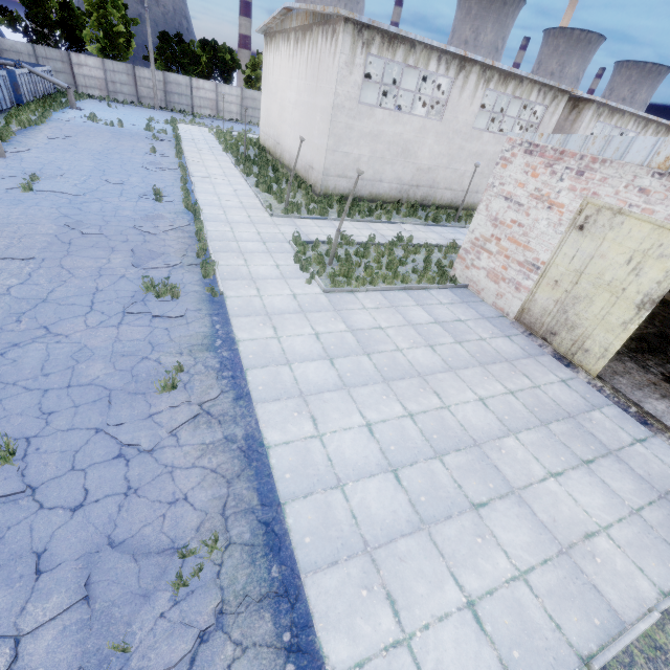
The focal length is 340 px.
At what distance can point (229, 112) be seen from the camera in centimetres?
4269

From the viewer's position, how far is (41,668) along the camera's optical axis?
3.29 m

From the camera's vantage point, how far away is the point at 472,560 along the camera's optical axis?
4840mm

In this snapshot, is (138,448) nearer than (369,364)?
Yes

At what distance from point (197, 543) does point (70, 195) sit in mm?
14859

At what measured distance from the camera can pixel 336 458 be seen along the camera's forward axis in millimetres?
5805

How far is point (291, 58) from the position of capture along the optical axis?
21.8 m

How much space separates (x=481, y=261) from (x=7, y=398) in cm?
1324

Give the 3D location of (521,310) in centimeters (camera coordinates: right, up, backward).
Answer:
(608, 80, -1091)

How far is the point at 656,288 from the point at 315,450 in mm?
8646

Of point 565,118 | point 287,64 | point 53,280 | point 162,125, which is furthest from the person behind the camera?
point 162,125

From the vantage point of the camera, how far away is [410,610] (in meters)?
4.22

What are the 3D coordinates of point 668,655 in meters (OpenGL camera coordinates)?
(4.31, -4.15, -4.33)

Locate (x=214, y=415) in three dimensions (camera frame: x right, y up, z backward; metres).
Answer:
(-2.19, -1.45, -6.06)

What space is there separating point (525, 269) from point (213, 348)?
31.8 ft

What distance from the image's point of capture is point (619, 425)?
311 inches

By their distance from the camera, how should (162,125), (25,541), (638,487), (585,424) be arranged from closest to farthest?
(25,541)
(638,487)
(585,424)
(162,125)

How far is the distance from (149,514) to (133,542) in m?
0.36

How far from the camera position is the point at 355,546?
4.70 metres

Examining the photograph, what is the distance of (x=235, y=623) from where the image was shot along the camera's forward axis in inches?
150

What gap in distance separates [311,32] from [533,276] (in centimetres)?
1868

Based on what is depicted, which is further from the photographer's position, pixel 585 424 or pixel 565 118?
pixel 565 118
